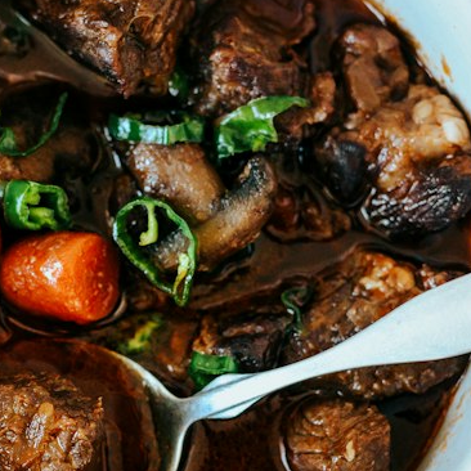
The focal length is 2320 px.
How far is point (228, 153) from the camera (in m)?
0.437
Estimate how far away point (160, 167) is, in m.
0.433
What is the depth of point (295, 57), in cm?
44.1
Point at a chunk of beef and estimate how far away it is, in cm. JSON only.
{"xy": [399, 143], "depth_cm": 43.3}
